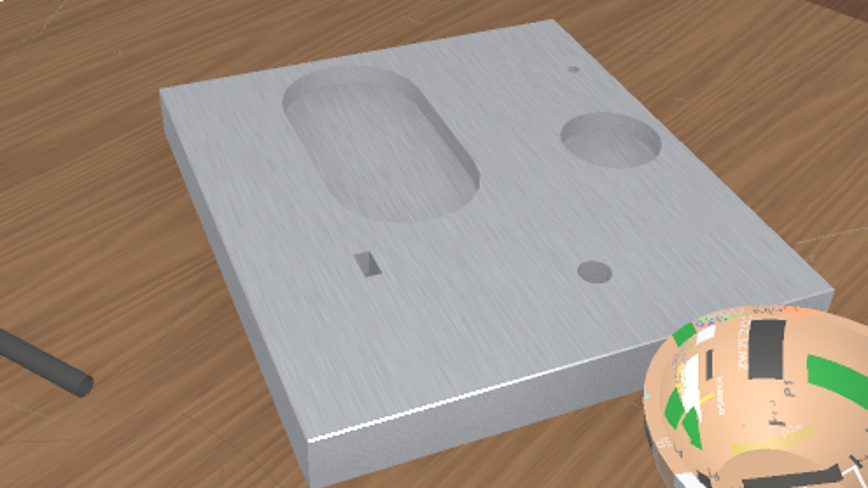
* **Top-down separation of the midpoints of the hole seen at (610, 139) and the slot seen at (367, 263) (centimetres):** 11.1
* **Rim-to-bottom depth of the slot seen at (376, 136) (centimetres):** 0.8
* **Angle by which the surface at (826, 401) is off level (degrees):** 53
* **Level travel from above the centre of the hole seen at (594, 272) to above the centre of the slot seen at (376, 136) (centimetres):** 10.0
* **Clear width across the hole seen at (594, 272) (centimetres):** 1.1
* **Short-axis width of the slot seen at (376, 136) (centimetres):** 5.3
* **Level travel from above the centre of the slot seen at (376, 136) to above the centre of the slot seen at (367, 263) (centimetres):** 7.0
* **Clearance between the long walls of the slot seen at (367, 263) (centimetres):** 0.5
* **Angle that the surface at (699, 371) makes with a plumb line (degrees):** 26
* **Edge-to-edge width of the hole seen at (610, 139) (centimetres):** 3.6
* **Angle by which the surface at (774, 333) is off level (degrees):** 75
